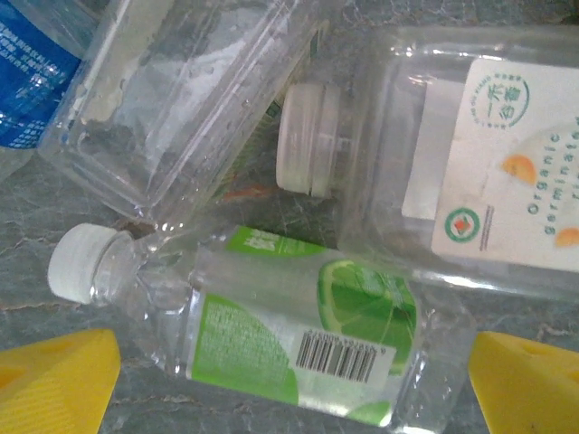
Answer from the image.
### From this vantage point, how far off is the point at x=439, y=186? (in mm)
The depth is 111 mm.

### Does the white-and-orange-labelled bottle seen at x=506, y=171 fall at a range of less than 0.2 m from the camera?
yes

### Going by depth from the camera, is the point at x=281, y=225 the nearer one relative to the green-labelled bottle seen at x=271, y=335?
no

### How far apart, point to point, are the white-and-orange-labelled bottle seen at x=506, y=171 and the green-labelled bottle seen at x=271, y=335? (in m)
About 0.092 m apart.

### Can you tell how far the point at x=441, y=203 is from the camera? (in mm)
Roughly 112 mm from the viewpoint.

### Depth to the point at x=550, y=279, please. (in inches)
About 4.6 in from the camera.

